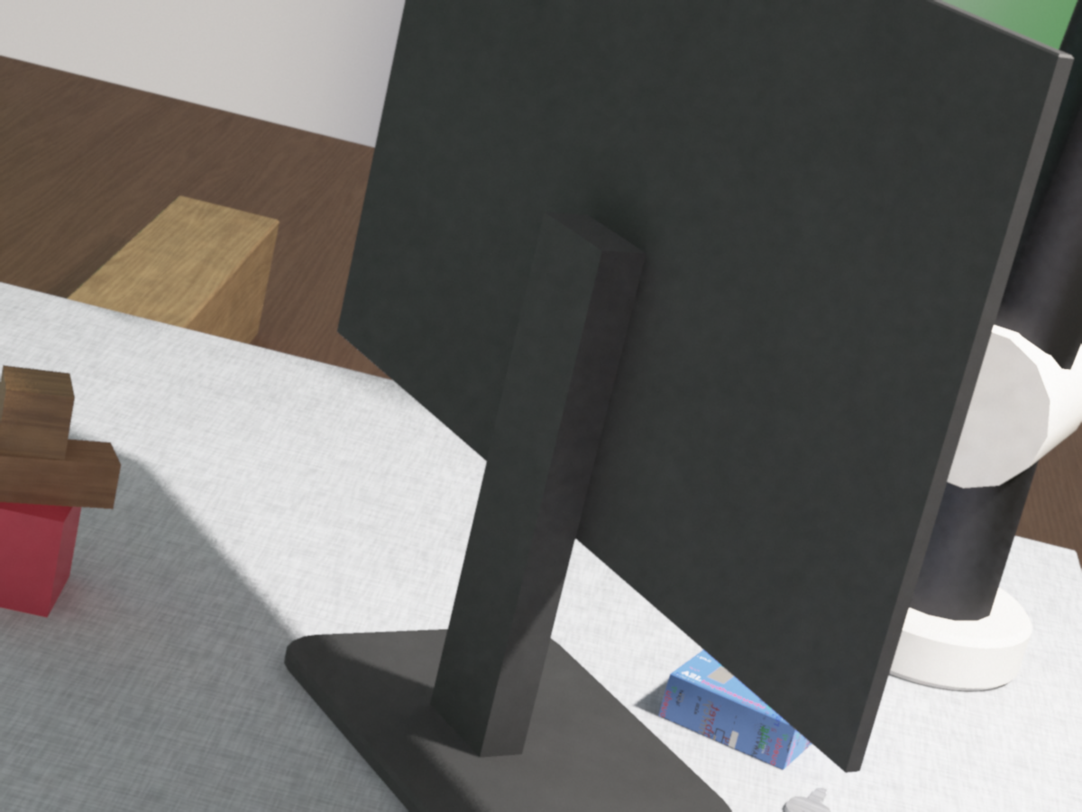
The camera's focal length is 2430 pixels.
Operator: Quick one: depth of the cube at (x=35, y=411) (feet)?
Robot: About 4.1ft.
Operator: Give me the range from the camera to point (x=939, y=446). Measure in feet.
Robot: About 3.2ft.
Operator: What is the distance between the camera and point (x=423, y=664) (feet)?
Robot: About 4.3ft.
Operator: Give me the direct distance from point (x=939, y=446) to the cube at (x=35, y=411). Measure in feet.
Robot: About 1.7ft.
Operator: How far is point (x=609, y=467) from me, looking through this camera (feet)?
Robot: About 3.8ft.
Operator: Compared with point (x=42, y=392), is point (x=799, y=270) farther from the camera? Write 1 for yes and 0 for no.
Robot: 0
